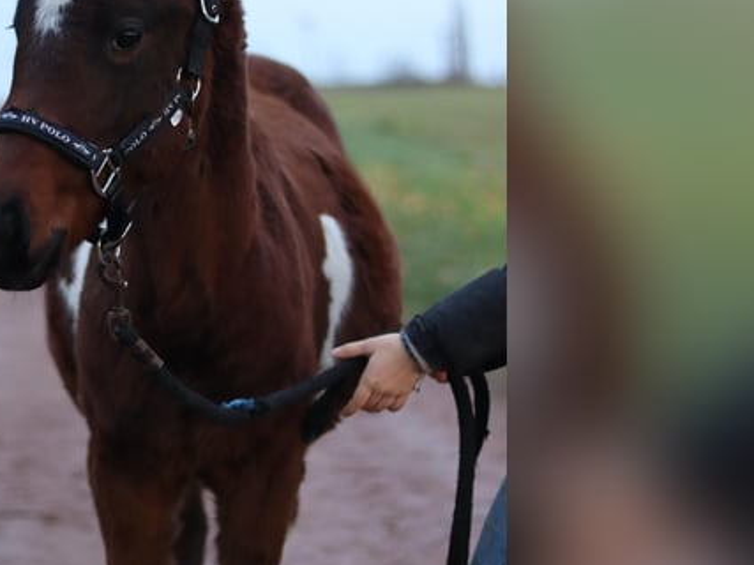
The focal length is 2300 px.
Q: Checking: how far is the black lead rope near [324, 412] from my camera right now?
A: Close to 3.44m.
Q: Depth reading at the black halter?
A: It's about 3.19m away.
